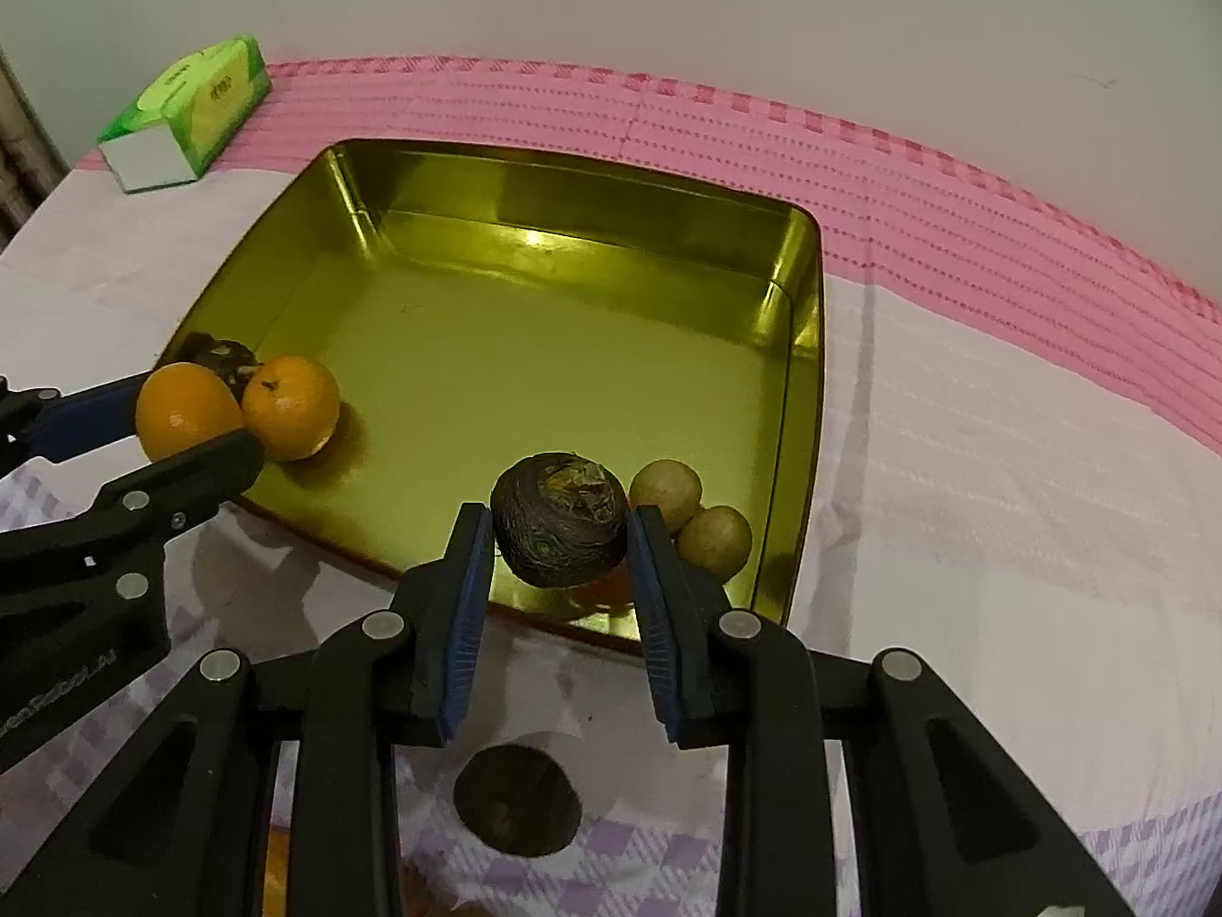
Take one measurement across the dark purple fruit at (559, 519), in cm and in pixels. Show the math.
Actual span ≈ 3.2 cm
Edges: (559, 452), (559, 590)
Span in pixels = 590 - 452 = 138 px
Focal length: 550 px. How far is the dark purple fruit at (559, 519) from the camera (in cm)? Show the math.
Distance from the camera = focal length × actual span / span in pixels = 550 × 3.2 / 138 = 12.8 cm
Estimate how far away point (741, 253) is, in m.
0.234
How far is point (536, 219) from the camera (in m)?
0.262
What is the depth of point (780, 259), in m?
0.226
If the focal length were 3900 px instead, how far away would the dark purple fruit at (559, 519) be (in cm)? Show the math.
Distance from the camera = focal length × actual span / span in pixels = 3900 × 3.2 / 138 = 90.4 cm
